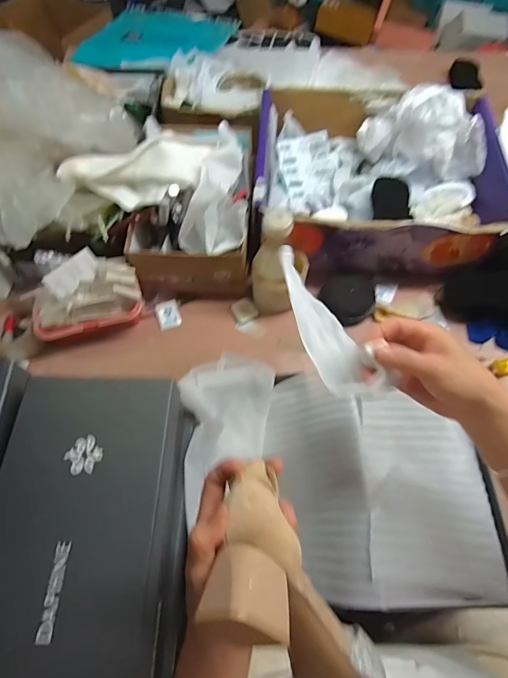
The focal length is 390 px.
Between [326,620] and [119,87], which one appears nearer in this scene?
[326,620]

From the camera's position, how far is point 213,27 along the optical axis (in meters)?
1.027

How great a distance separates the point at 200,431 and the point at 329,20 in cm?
237.1

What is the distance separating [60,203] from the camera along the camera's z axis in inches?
22.56

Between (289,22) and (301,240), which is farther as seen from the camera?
(289,22)

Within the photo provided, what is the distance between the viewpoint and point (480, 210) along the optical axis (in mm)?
657

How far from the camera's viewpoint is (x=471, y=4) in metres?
1.919

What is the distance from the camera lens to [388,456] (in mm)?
488

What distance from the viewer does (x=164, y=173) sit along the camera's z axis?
59.7cm

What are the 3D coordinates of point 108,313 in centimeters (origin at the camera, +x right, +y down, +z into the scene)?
(-22.6, -4.0, 61.2)

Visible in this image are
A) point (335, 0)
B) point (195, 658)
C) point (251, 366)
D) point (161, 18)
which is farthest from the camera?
point (335, 0)

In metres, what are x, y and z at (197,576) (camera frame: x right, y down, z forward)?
(-0.040, 0.167, 0.277)

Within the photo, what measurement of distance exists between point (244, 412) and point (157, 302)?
0.259 m

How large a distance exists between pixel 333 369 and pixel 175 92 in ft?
2.393

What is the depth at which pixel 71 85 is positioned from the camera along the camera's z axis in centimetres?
64.2

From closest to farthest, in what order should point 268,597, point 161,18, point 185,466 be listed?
point 268,597
point 185,466
point 161,18

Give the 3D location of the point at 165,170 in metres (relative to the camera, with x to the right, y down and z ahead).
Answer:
(-0.134, -0.256, 0.596)

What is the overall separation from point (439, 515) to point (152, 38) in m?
1.210

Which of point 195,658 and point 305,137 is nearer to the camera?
point 195,658

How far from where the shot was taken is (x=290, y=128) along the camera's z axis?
759 mm

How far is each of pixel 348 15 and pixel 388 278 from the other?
6.584 feet

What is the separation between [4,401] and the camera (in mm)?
420

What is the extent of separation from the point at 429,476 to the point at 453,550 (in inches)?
3.14
